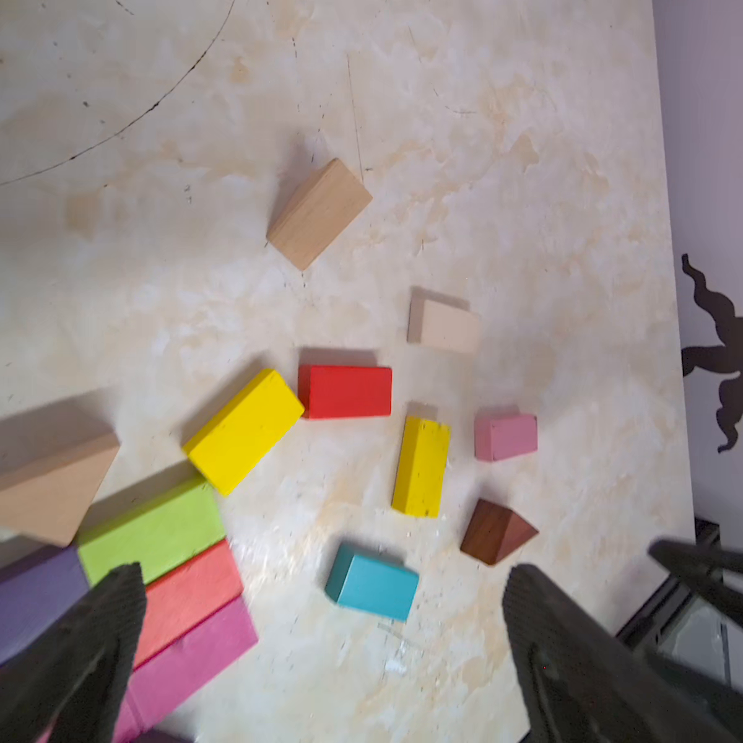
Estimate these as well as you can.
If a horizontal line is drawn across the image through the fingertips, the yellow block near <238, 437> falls above it.
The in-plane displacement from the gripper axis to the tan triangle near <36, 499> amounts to 11 cm left and 3 cm down.
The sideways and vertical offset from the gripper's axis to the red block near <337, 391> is 1 cm right and 4 cm down.
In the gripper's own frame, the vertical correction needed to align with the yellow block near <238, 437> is 4 cm down.
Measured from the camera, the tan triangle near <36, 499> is 16 cm away.
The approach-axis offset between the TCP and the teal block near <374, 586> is 11 cm.
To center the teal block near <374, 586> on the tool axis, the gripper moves 3 cm right and 15 cm down.
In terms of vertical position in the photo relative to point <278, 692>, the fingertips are further up.
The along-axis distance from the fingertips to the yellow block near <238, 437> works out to 11 cm.
